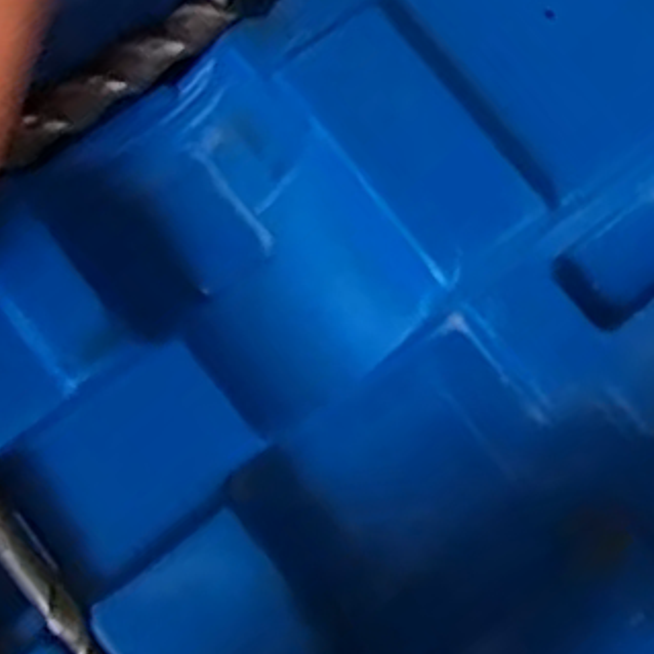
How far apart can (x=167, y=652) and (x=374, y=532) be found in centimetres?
6.9

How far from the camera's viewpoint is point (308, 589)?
0.35 meters

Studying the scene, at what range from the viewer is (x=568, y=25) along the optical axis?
37.7cm

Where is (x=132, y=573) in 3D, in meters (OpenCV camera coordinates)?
(-0.054, 0.068, 0.340)

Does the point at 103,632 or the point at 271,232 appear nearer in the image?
the point at 103,632

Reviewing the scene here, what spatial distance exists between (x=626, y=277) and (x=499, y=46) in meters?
0.08

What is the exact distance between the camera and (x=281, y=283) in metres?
0.38

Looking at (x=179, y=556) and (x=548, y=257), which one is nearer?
(x=179, y=556)

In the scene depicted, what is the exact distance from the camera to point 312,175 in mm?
367

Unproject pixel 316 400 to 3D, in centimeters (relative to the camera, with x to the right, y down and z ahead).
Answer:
(-0.3, 2.2, 36.6)

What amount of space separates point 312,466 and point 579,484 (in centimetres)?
8.0

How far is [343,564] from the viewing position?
13.88 inches

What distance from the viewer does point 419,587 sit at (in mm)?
351

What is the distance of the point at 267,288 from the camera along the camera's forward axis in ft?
1.24

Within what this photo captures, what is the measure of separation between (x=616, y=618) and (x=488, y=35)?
0.18m

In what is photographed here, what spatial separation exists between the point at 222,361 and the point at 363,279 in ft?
0.16

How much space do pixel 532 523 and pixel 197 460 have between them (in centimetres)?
10.0

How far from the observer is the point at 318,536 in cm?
35.4

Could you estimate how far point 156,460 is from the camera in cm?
35.6

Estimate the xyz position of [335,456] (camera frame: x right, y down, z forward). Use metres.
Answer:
(0.002, 0.038, 0.362)
